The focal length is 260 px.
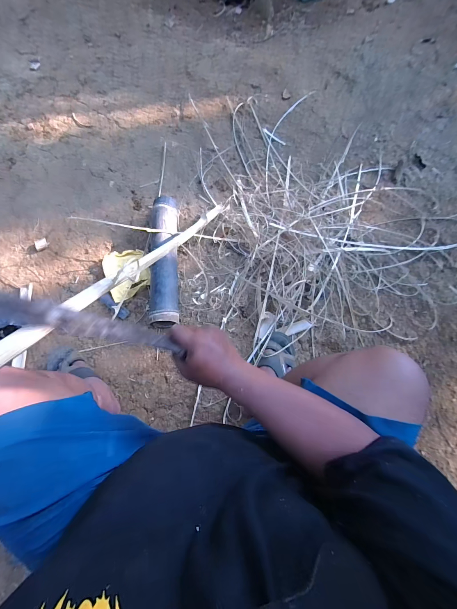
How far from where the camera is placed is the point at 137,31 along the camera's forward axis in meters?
1.611

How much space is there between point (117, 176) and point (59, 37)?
46.85 inches

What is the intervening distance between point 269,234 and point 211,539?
915 mm

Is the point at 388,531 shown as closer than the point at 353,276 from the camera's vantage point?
Yes

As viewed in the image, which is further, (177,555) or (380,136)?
(380,136)

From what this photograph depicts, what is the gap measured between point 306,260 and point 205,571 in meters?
0.887

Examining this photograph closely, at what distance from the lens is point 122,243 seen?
1.014 meters

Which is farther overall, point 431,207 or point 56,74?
point 56,74

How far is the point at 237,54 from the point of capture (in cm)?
154.9

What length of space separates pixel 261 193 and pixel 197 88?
0.773 metres

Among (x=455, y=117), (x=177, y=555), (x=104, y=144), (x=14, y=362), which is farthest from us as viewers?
(x=455, y=117)

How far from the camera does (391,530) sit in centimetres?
20.4

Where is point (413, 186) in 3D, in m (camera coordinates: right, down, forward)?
(0.865, -0.552, 1.235)

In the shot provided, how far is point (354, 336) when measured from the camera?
91.1 centimetres

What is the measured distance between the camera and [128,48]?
1.513m

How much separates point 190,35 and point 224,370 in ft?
6.970

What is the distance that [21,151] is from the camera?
1.154m

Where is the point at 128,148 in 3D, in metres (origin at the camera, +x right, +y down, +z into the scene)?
(-0.450, -0.700, 1.186)

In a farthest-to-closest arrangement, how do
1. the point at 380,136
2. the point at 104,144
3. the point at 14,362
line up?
the point at 380,136, the point at 104,144, the point at 14,362

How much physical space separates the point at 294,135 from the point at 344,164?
0.289m

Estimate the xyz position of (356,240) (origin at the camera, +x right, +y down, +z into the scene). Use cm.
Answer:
(49.7, -24.7, 102.6)

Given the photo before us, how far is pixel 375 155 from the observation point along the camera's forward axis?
4.200ft

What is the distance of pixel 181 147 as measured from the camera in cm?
116.7
